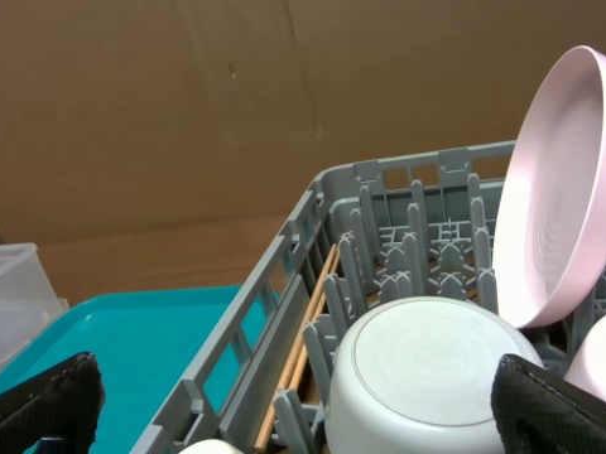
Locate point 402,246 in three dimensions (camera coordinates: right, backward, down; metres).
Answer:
(0.099, -0.411, 0.019)

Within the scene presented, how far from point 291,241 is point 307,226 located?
1.53 inches

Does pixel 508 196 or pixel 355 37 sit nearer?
pixel 508 196

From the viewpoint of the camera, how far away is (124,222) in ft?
2.526

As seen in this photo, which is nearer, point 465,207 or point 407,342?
point 407,342

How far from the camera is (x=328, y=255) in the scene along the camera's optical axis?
44.4 centimetres

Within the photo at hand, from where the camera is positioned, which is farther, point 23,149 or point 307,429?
point 23,149

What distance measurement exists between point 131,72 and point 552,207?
1.944 feet

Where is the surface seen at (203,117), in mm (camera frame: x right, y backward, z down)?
(-152, -626, -168)

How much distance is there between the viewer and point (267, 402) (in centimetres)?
28.8

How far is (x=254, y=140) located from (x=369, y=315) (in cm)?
44.4

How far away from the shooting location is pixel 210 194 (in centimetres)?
69.0

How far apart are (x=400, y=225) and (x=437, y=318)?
270mm

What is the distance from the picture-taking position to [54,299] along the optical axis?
53.1 cm

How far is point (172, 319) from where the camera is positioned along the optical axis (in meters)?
0.465

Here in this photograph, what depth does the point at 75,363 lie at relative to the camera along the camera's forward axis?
8.5cm

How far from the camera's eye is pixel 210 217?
711 millimetres

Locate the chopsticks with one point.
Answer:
(297, 342)
